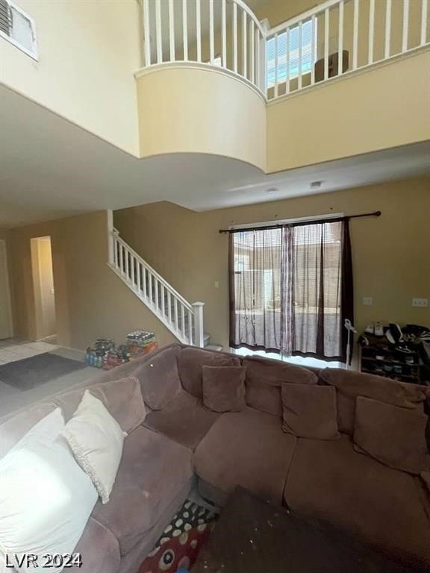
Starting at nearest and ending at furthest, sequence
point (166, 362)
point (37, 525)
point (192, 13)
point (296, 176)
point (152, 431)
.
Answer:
point (37, 525) < point (152, 431) < point (166, 362) < point (296, 176) < point (192, 13)

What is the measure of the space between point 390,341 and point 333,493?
2246mm

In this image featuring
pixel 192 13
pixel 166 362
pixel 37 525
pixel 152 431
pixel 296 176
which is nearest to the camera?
pixel 37 525

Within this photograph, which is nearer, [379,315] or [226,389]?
[226,389]

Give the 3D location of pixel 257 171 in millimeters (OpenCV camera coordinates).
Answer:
(441, -1178, 2531)

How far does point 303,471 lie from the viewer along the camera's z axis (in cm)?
138

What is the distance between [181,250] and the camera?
190 inches

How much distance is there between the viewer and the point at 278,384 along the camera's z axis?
1.92 metres

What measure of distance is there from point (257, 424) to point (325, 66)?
3020 millimetres

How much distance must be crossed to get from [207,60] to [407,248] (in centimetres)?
389

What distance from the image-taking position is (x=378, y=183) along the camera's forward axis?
321cm

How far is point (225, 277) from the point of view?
441 cm

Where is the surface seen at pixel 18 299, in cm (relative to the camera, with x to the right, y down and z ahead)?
(-437, 29, 547)

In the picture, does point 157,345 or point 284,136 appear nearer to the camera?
point 284,136

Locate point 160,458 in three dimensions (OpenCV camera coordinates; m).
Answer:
(-0.33, 1.04, 1.48)

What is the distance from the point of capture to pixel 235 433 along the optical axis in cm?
171

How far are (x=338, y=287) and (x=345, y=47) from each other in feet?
9.65

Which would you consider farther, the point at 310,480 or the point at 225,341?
the point at 225,341

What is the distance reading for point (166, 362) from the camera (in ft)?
7.31

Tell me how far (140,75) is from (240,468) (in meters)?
3.07

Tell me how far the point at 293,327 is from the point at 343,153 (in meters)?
2.46

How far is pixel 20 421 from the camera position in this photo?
124 cm

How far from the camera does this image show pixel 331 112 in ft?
7.08
